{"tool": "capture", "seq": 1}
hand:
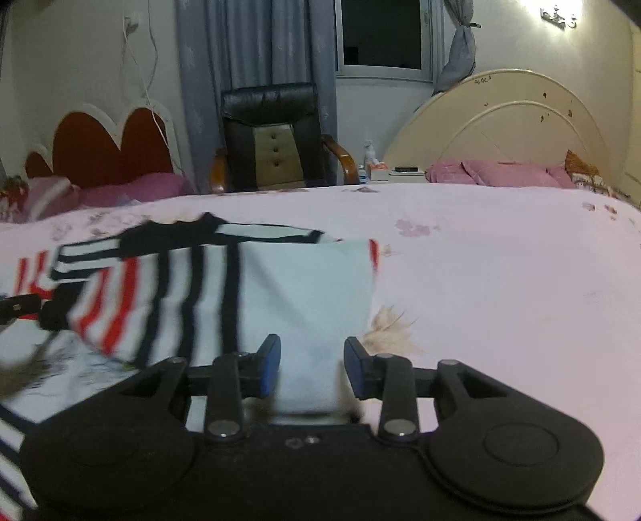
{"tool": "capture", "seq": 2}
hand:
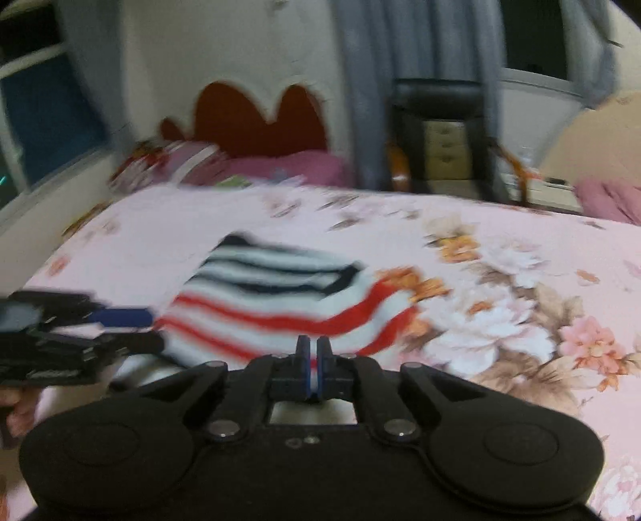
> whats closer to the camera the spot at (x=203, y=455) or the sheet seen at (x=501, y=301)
spot at (x=203, y=455)
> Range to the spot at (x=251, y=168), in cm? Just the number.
150.9
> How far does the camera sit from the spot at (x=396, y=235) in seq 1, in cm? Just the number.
31.9
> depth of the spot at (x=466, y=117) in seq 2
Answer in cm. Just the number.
106.9
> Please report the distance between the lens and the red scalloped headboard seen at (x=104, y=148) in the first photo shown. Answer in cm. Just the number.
133.0
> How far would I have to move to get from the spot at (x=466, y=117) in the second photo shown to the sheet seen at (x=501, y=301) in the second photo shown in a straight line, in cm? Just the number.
118.9
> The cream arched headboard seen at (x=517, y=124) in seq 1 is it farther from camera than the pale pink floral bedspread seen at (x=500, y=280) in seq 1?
Yes
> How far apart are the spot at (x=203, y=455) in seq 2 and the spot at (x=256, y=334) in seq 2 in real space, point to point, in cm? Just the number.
19.4
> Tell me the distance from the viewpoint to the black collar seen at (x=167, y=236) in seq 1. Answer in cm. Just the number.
33.2
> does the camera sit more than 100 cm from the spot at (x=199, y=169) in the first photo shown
Yes
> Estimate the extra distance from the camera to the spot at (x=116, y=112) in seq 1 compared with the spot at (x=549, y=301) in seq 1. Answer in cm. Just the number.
103.0
